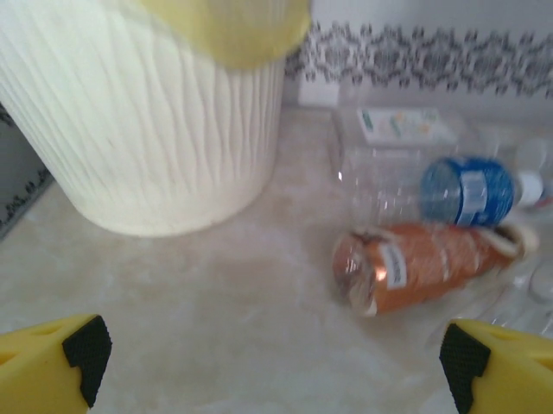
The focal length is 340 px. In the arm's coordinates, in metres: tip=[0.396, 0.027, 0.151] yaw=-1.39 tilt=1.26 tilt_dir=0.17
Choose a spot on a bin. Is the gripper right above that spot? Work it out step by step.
Bin: pixel (156, 129)
Spot straight below the gripper: below the picture
Error right in the picture ≈ -0.074 m
Error up in the picture ≈ 0.148 m
Picture right, in the arm's axes = (cos(yaw), sin(yaw)) = (cos(-1.39), sin(-1.39)) = (0.180, -0.984)
Picture up, in the arm's axes = (-sin(yaw), cos(yaw)) = (0.984, 0.180)
Move = error right × picture right + error up × picture up = -0.074 × (0.180, -0.984) + 0.148 × (0.984, 0.180) = (0.132, 0.099) m
Goal = tip + move = (0.396, 0.027) + (0.132, 0.099) = (0.528, 0.126) m
Distance to move = √(0.132² + 0.099²) = 0.165 m
Lined up (within 0.02 m)? 0.165 ≥ 0.02, so no
